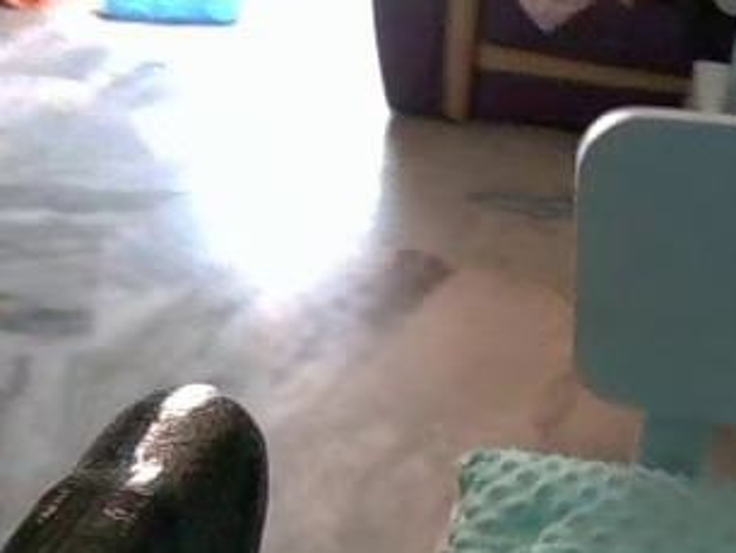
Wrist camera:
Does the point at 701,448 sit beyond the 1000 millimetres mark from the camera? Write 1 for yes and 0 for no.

0

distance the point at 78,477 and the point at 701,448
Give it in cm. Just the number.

59.3

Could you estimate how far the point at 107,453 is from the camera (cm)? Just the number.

8.7

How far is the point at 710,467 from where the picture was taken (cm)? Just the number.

62.0

